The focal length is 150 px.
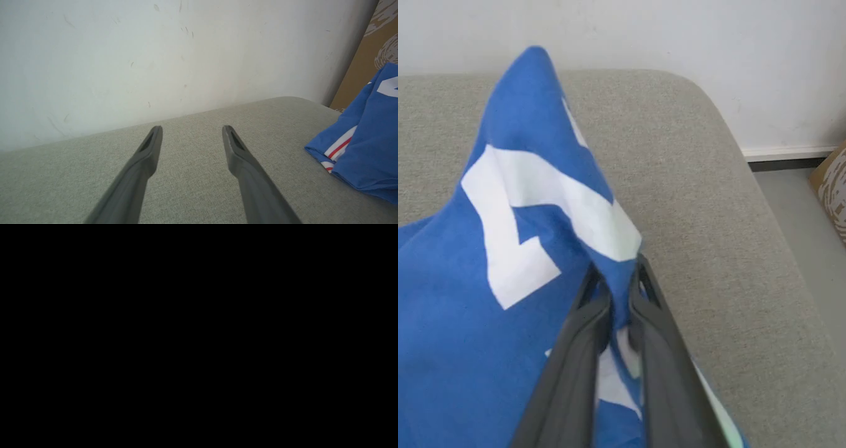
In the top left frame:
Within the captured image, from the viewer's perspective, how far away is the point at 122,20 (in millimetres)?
370

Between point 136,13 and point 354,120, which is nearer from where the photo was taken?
point 354,120

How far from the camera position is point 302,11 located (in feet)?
1.849

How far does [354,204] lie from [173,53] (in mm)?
478

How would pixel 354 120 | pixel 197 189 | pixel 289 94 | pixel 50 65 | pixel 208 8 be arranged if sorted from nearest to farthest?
1. pixel 197 189
2. pixel 354 120
3. pixel 50 65
4. pixel 208 8
5. pixel 289 94

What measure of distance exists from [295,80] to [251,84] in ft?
0.897

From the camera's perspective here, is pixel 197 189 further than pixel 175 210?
Yes

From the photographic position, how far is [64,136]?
429mm

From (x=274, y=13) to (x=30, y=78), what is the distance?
0.732 m

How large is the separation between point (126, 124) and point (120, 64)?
0.187 metres

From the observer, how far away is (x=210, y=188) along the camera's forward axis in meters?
0.206

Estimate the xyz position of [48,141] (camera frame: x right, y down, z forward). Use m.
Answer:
(-0.420, 0.094, 0.417)

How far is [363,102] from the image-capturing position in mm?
249

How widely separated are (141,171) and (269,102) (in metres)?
0.489

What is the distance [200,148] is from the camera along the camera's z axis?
28.1 cm

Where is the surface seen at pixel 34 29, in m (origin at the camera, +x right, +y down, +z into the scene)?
(-0.353, -0.170, 0.312)

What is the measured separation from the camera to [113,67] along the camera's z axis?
0.406m

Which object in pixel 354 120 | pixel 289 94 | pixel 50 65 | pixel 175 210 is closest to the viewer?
pixel 175 210

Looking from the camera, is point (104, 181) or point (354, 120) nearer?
point (104, 181)

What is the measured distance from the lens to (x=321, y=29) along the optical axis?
642 millimetres

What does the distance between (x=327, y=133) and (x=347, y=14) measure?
0.777m

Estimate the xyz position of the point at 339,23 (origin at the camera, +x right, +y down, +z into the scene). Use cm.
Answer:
(65.3, -39.0, 67.0)

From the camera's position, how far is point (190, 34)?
446 millimetres
